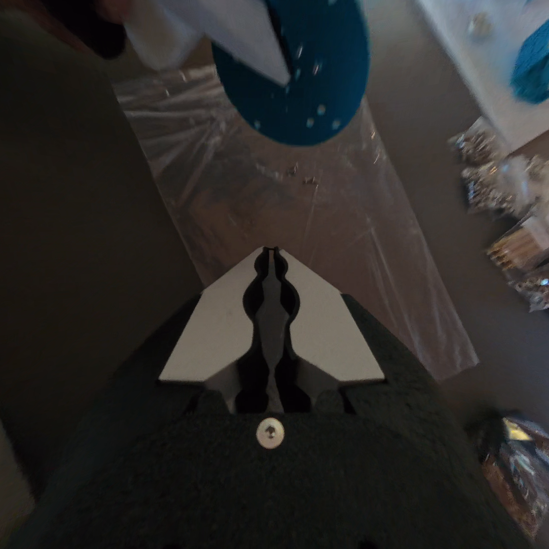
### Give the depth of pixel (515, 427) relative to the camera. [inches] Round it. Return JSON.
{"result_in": 6}

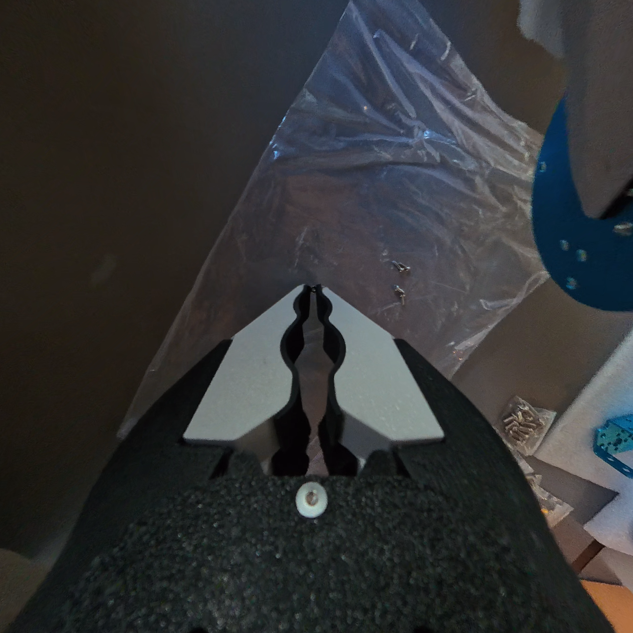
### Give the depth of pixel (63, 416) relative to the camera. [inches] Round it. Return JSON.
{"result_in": 7}

